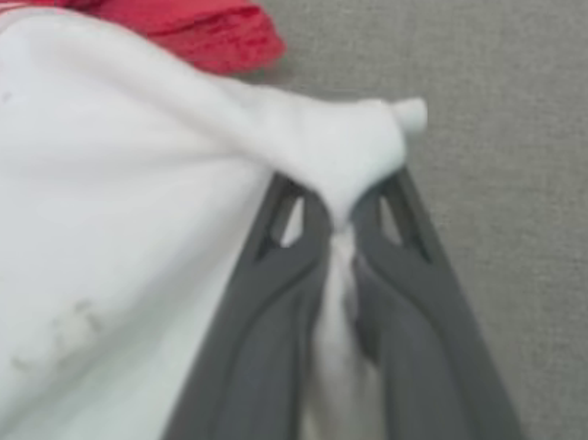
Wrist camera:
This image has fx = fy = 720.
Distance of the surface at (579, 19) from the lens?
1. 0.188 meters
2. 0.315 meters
2. 0.315 meters
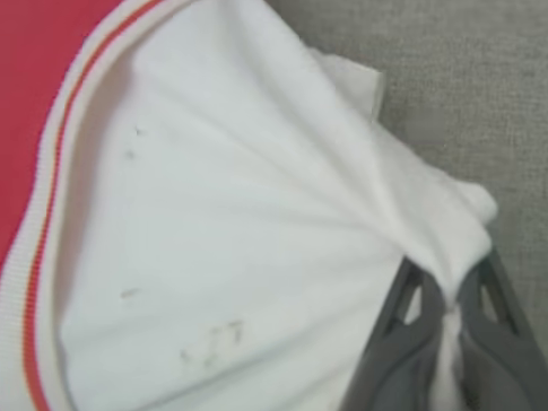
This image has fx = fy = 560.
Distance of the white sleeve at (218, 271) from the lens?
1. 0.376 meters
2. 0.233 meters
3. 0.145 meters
3. 0.145 meters
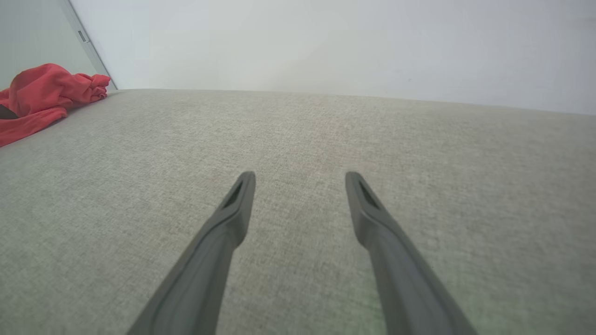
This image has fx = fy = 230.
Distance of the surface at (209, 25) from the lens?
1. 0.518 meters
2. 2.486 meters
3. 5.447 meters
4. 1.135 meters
1. 0.518 meters
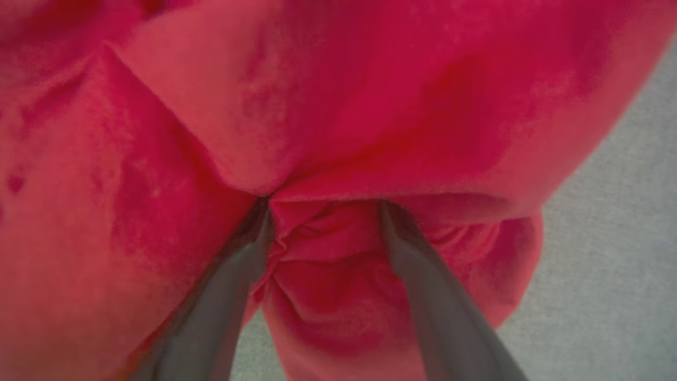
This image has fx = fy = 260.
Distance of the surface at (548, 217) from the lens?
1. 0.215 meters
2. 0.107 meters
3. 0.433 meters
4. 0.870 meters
2. 0.107 meters
